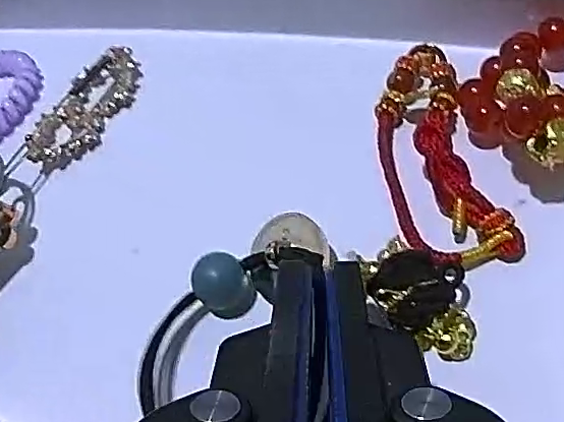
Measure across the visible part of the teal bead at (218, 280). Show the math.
True span ≈ 1.6 cm
Opposite edges: (202, 257), (243, 315)
Apparent span = √((243 - 202)² + (315 - 257)²) = 71 px
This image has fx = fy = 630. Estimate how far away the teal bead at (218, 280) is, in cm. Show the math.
Depth = focal length × true span / apparent span = 630 × 1.6 / 71 = 14.2 cm
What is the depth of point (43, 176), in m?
0.187
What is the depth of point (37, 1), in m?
0.234
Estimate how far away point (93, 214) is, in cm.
17.3
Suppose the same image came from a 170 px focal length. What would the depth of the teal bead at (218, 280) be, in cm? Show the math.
Depth = focal length × true span / apparent span = 170 × 1.6 / 71 = 3.8 cm
